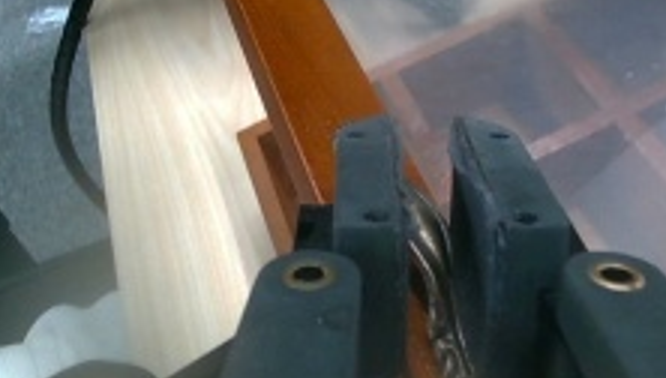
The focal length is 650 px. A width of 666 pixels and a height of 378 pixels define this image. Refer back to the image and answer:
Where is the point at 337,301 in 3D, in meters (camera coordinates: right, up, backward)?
(0.001, -0.011, -0.068)

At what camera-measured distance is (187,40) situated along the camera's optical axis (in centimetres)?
38.3

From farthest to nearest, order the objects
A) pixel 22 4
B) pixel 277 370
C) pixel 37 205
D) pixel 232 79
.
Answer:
pixel 22 4 → pixel 37 205 → pixel 232 79 → pixel 277 370

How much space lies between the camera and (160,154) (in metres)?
0.342

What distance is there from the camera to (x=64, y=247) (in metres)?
1.219

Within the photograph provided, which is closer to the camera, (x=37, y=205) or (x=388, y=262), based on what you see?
(x=388, y=262)

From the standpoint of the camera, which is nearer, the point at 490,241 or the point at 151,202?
the point at 490,241

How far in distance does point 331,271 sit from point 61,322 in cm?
36.8

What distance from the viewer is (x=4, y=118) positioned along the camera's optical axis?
1.450 m

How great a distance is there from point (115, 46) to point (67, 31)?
4.3cm

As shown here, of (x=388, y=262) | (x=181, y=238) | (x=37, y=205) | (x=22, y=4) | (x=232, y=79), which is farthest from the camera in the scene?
(x=22, y=4)

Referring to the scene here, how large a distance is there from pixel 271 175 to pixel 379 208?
20.5 cm

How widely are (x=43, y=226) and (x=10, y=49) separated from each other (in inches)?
22.28

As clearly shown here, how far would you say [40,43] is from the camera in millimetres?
1560

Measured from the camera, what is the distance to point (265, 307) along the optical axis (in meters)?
0.068

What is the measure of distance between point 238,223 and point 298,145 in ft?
0.531

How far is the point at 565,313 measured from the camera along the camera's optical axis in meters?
0.071

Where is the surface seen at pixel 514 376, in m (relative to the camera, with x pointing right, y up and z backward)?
(0.023, -0.023, -0.083)

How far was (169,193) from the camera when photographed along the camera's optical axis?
327 mm

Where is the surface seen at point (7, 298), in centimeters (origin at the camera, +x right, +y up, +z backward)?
(-23.6, -7.9, -49.4)

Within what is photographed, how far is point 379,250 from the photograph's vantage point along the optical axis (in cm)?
8.0

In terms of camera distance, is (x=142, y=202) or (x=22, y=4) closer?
(x=142, y=202)

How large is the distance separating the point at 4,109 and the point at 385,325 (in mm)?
1577
